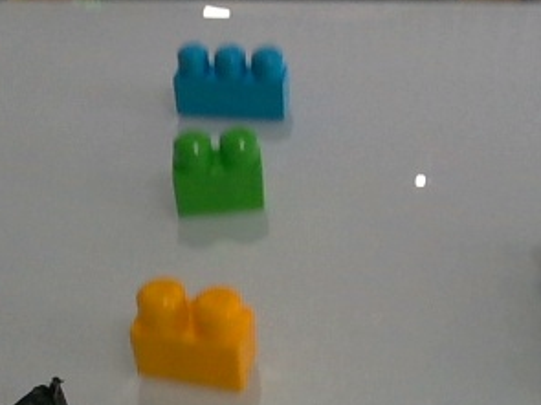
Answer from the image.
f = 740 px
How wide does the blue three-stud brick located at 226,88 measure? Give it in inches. 2.4 inches
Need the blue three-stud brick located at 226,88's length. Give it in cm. 9.5 centimeters
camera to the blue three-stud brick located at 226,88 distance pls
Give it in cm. 62.0 centimeters
